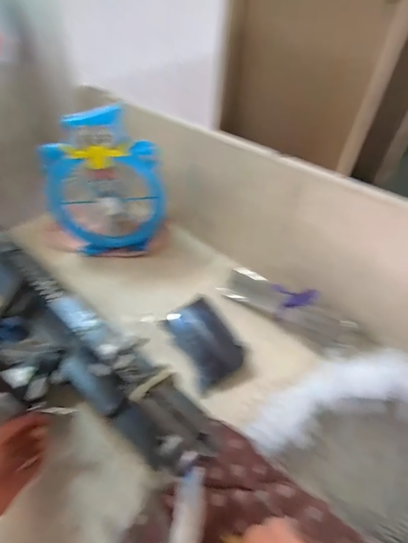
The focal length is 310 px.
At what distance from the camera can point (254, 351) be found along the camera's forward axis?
0.56m

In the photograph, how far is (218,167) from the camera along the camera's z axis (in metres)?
0.66

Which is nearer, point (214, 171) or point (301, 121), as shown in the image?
point (214, 171)

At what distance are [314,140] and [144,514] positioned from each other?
4.002 feet

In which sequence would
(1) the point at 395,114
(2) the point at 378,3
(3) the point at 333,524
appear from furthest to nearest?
(1) the point at 395,114, (2) the point at 378,3, (3) the point at 333,524

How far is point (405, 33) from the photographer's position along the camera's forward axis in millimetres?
916

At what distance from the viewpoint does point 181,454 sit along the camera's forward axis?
0.32m

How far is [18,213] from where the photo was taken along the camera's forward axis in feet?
2.99

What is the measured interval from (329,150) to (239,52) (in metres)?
0.63

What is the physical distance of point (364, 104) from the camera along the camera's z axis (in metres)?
1.07

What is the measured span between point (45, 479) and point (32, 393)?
12.0 cm

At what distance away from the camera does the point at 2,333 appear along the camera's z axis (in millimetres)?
558

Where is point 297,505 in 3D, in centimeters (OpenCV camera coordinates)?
(10.9, 27.5, 36.4)

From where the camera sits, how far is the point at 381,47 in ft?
3.14

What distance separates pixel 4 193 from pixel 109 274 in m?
0.42

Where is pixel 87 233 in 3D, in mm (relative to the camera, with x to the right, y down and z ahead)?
(-276, -90, 733)

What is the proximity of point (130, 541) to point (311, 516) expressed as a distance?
22.1 cm

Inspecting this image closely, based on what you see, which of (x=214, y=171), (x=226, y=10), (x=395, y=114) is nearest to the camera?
(x=214, y=171)

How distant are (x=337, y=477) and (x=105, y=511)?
0.31 meters

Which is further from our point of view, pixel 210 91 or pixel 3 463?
pixel 210 91

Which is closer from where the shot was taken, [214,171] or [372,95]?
[214,171]

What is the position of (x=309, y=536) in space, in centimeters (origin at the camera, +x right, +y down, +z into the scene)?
(11.6, 29.3, 34.2)

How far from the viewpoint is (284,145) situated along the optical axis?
120.5 cm
